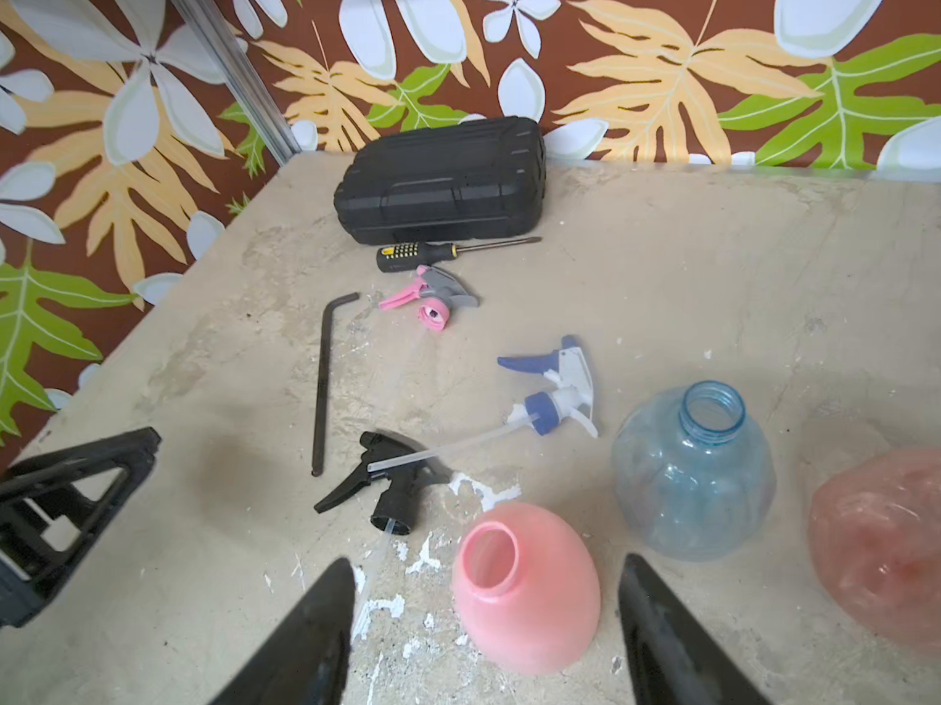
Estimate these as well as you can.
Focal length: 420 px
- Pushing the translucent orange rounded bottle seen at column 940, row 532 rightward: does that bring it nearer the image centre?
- no
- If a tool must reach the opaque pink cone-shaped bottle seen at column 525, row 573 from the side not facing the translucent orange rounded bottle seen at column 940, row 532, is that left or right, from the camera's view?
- left
